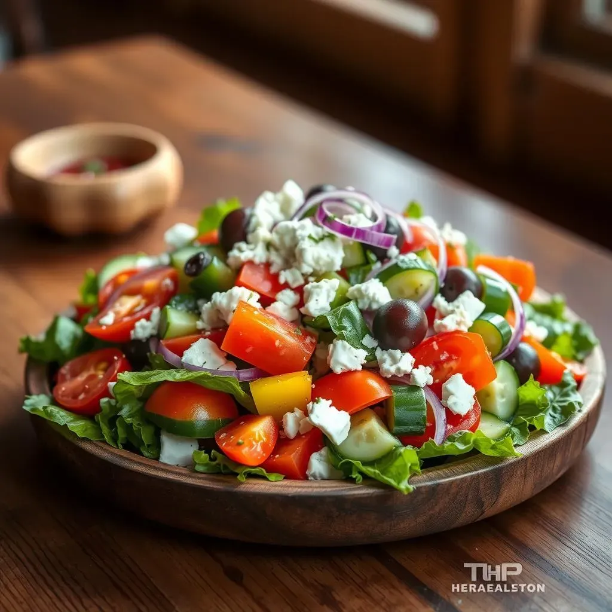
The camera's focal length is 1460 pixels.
front-most of the cherry tomato half at column 134, row 303, pixel column 139, row 150: The cherry tomato half at column 134, row 303
distance between the red onion ring at column 197, row 368 and the sliced tomato at column 268, row 340: 3.9 centimetres
sensor-to-red onion ring at column 197, row 368 distance: 72.0 centimetres
the green lettuce at column 229, row 466 camera range: 69.0 centimetres
nearer to lens (the small wooden bowl at column 98, row 190 / the sliced tomato at column 268, row 340): The sliced tomato
depth reading for pixel column 291, row 328: 72.4 centimetres
distance camera to the wooden serving platter: 67.2 centimetres
depth at pixel column 49, row 497: 74.8 centimetres
